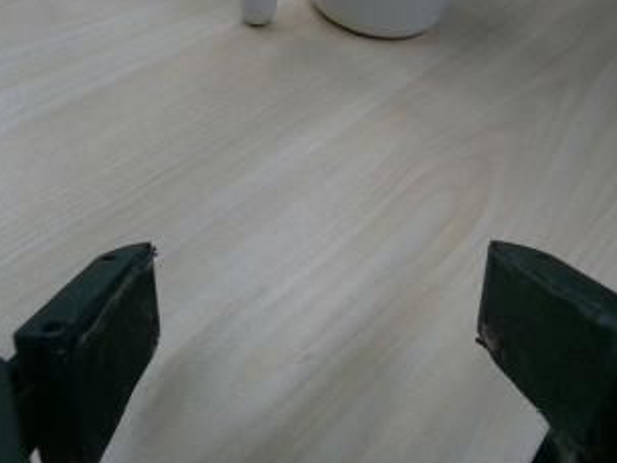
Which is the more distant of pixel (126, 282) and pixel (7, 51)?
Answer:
Pixel (7, 51)
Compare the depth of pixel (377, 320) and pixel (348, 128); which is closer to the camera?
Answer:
Pixel (377, 320)
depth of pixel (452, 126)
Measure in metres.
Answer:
0.188 meters
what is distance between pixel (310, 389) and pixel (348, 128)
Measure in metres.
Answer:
0.105 meters
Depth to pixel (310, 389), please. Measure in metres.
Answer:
0.117 meters
